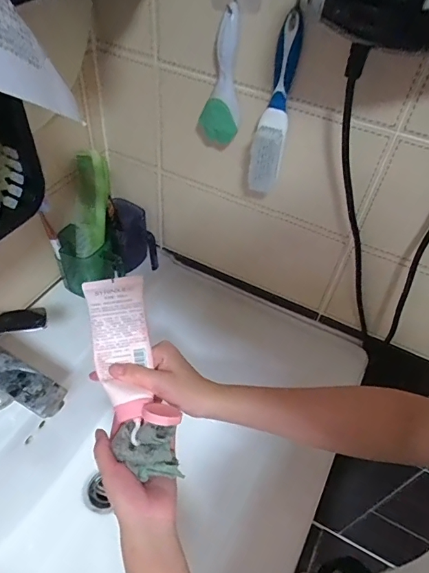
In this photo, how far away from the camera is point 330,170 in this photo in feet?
1.673

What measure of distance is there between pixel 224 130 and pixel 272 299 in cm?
30.4

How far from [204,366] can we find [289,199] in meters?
0.308

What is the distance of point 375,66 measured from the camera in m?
0.380

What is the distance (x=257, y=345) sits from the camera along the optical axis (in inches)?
27.65

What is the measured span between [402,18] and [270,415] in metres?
0.353

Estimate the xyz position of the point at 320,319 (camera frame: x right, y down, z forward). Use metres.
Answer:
(0.176, 0.056, 0.694)

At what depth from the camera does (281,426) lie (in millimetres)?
427

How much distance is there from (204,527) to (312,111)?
1.791 ft

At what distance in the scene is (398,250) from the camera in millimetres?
540

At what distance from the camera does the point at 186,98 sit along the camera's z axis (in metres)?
0.545

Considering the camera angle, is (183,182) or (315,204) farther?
(183,182)

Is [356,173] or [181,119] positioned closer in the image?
[356,173]

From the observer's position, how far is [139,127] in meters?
0.616

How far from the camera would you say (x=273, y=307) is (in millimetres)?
719

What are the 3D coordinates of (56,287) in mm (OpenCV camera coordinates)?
(-265, 2, 695)

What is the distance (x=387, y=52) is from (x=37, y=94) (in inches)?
10.78

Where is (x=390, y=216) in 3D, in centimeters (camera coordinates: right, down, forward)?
(21.5, -8.4, 51.9)

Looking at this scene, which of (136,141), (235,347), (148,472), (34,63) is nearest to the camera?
(34,63)

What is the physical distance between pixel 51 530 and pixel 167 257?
19.11 inches

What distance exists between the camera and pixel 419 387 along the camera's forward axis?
2.141 feet

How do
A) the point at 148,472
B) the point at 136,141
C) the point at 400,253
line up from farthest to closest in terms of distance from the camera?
the point at 136,141 > the point at 400,253 > the point at 148,472

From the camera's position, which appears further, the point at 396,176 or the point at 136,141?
the point at 136,141
